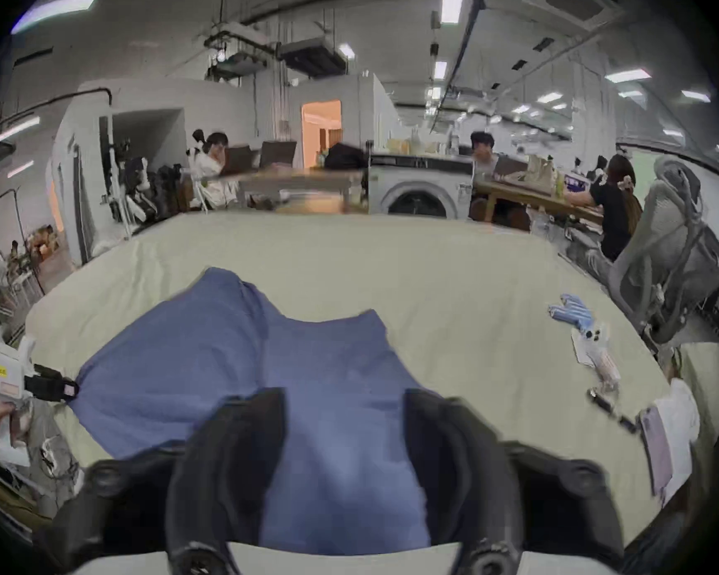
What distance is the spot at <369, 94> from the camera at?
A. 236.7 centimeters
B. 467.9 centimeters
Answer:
B. 467.9 centimeters
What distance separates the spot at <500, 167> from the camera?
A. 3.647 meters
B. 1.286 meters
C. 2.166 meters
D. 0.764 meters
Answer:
B. 1.286 meters
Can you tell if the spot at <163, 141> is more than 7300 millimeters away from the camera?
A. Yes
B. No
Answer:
B. No
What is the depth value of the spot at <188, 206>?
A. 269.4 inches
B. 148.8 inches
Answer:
B. 148.8 inches
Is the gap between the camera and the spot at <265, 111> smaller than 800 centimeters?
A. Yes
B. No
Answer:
A. Yes
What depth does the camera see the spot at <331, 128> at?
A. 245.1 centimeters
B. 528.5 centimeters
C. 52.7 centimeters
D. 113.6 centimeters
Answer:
B. 528.5 centimeters
